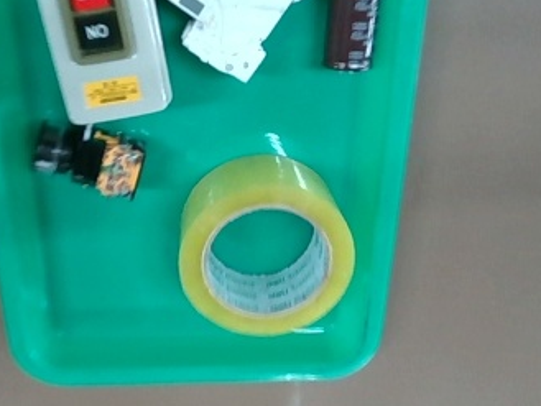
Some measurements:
Q: Which would hide a smaller part of the camera image when carried close to the lens, the tape or the tray at [99, 313]?
A: the tape
Q: For a product photo, which of the tray at [99, 313] or the tape would need the bigger light tent?
A: the tray
Q: Would the tray at [99, 313] be on the left or right hand side of a person facing the camera head-on?
A: right
